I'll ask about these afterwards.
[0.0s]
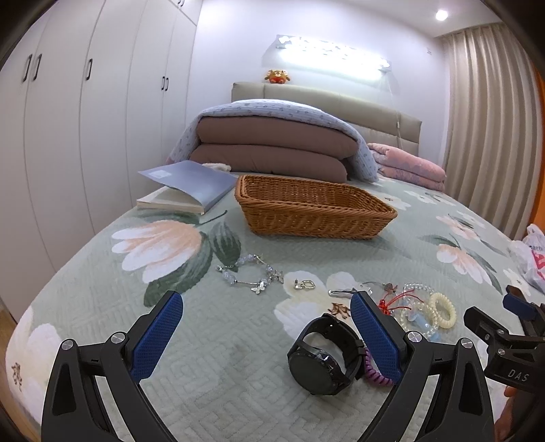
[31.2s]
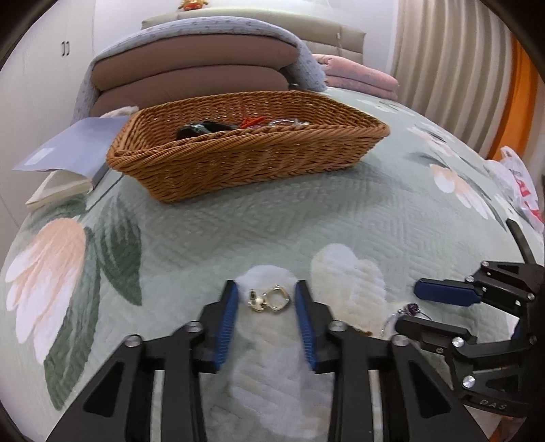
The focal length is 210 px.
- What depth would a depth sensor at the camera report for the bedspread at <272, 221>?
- approximately 0.166m
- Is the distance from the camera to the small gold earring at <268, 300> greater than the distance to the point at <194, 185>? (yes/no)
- no
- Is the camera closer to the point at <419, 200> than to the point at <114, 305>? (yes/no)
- no
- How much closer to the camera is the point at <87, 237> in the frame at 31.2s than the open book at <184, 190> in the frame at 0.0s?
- 0.248m
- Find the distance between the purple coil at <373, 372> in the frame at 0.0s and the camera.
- approximately 0.133m
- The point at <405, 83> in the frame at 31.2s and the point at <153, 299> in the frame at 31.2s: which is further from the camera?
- the point at <405, 83> in the frame at 31.2s
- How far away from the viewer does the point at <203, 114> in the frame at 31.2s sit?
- approximately 0.251m
